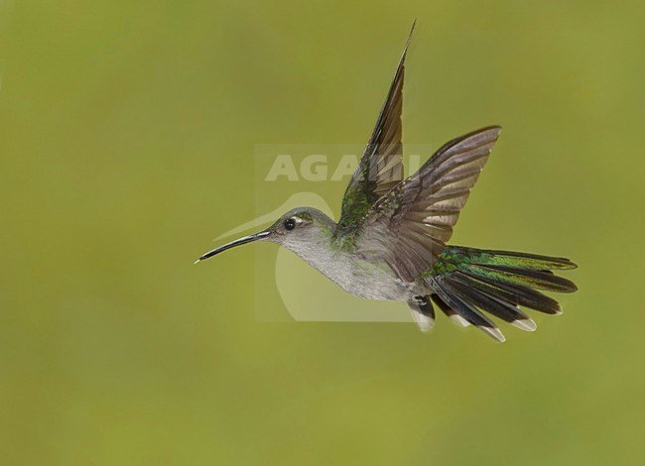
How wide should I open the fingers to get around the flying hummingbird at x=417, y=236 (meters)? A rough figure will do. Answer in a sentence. It measures about 0.07 metres.
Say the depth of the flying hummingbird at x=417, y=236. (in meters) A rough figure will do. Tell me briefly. Roughly 0.40 metres from the viewpoint.
